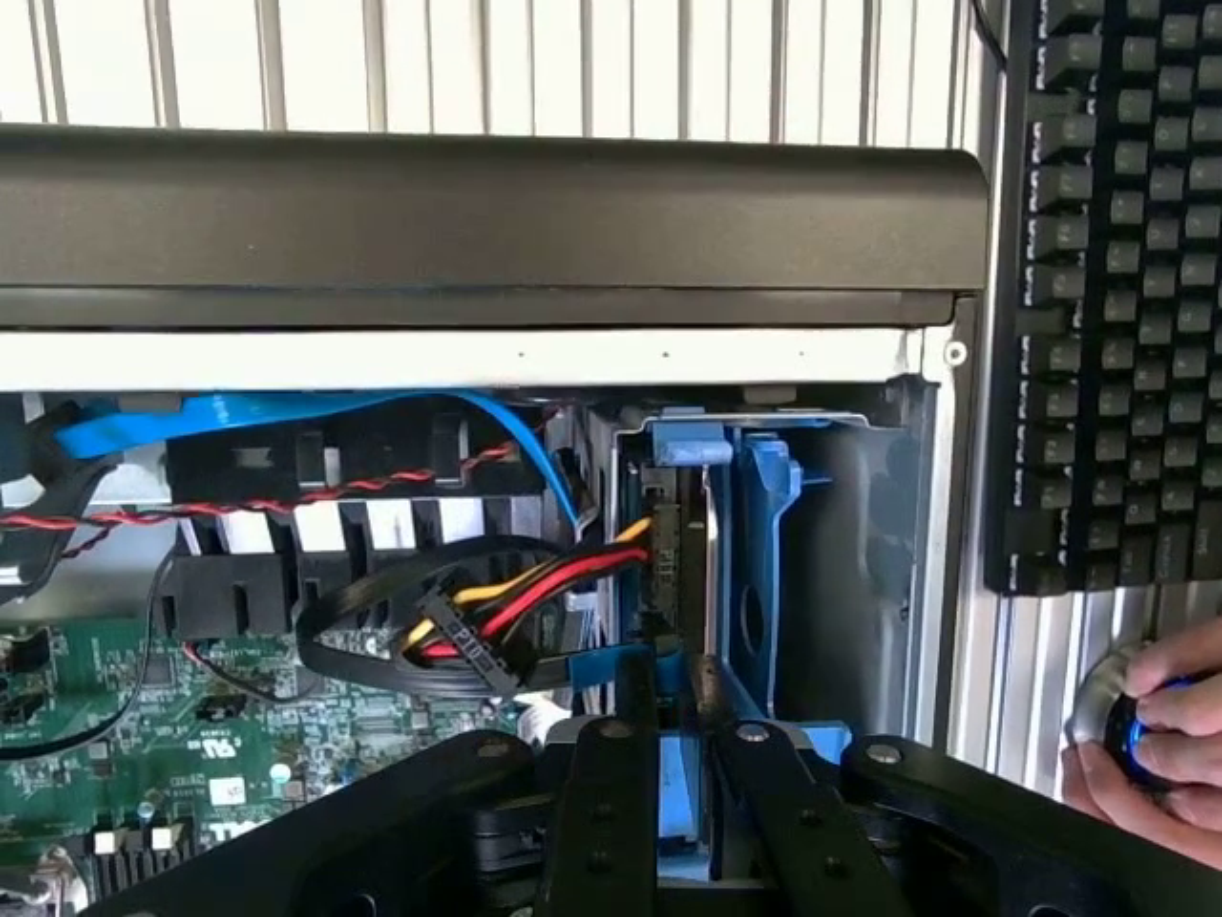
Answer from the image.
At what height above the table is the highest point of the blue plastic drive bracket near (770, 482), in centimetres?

around 14.5 centimeters

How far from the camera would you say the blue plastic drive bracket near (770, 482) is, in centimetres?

around 19.1 centimeters

